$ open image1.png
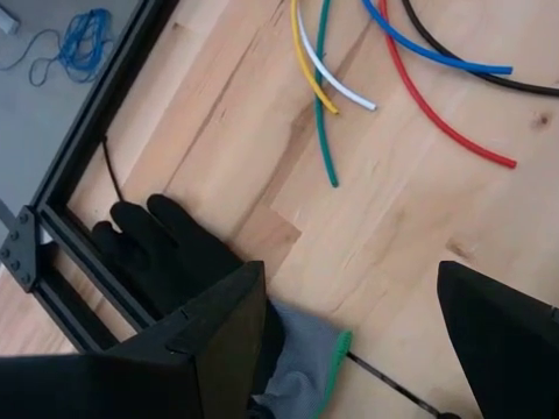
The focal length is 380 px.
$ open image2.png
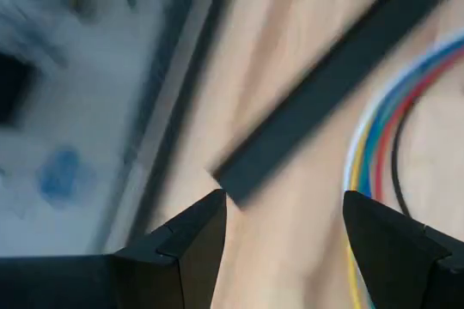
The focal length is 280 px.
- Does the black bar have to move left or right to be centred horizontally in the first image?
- right
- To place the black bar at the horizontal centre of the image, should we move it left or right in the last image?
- left
